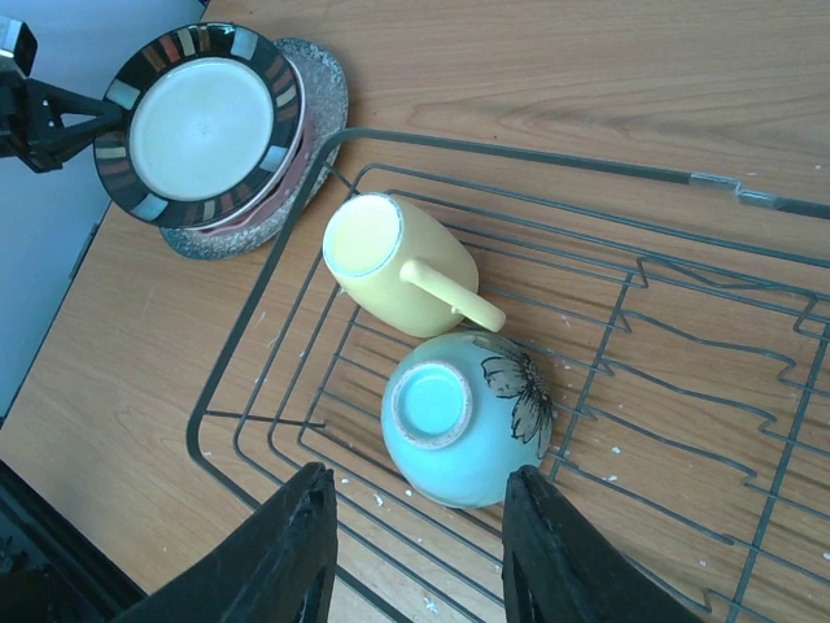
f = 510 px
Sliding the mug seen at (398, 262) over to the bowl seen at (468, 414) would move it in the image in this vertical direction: down.
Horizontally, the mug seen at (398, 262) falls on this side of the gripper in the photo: left
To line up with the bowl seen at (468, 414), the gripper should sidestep right.
